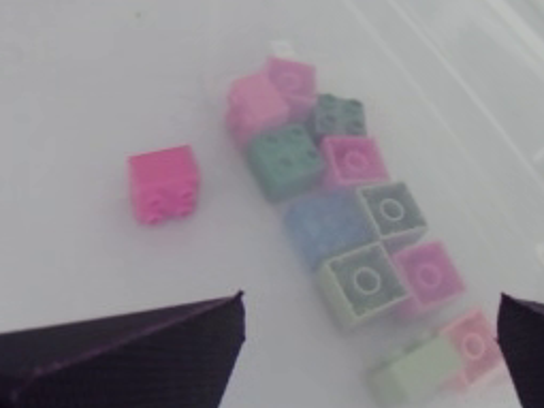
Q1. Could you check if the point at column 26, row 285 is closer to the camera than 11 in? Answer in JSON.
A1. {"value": true}

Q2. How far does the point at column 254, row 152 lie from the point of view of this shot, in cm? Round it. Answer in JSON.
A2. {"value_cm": 27}

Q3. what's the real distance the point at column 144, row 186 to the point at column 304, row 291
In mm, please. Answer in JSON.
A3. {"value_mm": 93}

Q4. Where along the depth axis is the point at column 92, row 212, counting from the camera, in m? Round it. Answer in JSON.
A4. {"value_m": 0.24}

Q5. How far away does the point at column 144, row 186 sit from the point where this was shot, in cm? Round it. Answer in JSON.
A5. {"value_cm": 22}

